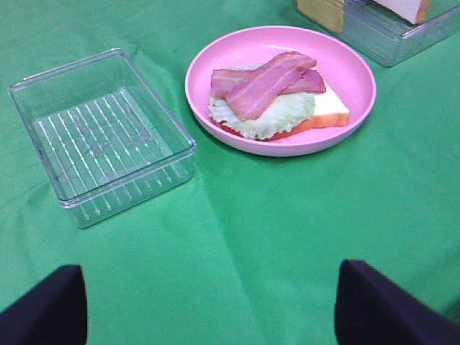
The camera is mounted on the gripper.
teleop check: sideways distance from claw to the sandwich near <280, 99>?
right by 8.3 centimeters
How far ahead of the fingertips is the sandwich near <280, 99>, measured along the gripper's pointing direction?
approximately 39.3 centimeters
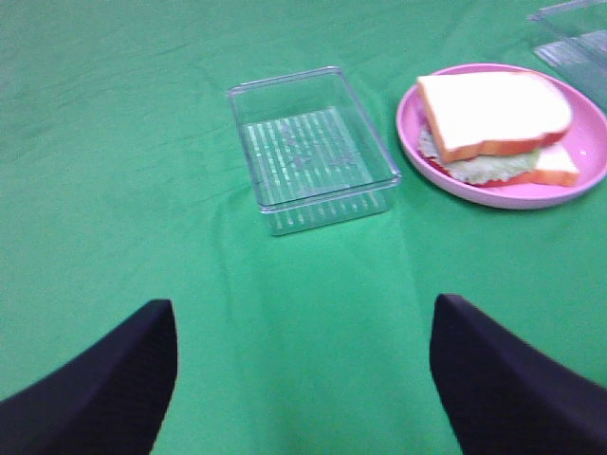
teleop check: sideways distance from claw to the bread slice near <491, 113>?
right by 19.4 centimeters
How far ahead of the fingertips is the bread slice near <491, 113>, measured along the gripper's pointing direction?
approximately 36.7 centimeters
